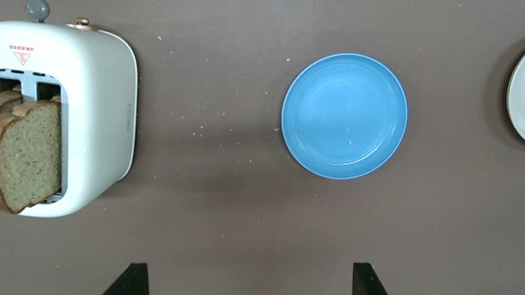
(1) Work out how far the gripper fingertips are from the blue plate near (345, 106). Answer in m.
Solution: 0.422 metres
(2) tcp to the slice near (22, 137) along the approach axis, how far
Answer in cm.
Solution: 17.8 centimetres
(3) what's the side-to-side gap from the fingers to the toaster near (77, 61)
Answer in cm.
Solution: Left by 20.2 centimetres
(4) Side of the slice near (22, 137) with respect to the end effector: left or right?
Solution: Left
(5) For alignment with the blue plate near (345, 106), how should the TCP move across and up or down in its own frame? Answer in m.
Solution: Right by 0.123 metres and up by 0.080 metres
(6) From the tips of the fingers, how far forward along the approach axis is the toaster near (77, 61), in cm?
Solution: 21.7 centimetres
